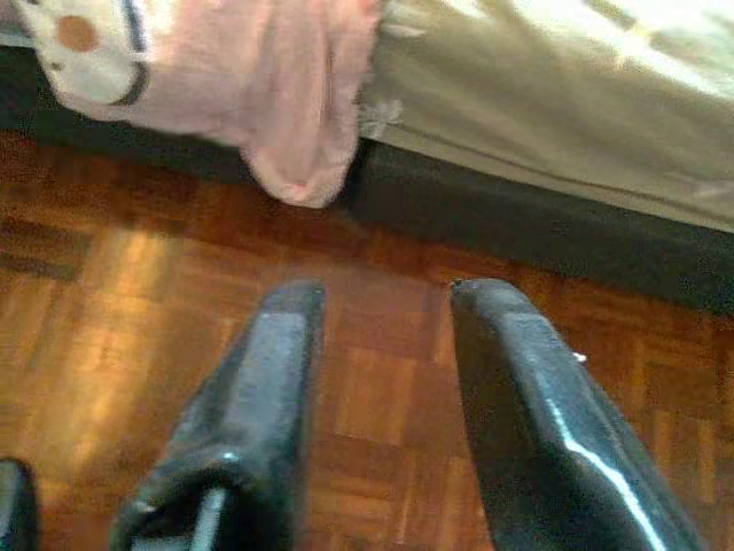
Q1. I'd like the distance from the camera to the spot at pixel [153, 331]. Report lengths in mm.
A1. 680

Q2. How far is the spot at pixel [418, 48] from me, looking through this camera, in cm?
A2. 40.3

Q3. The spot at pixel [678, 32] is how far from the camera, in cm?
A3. 39.7

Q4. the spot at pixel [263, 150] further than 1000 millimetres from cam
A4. no

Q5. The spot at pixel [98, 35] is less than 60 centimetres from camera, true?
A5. yes

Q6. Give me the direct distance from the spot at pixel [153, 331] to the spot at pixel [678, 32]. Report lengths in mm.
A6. 721

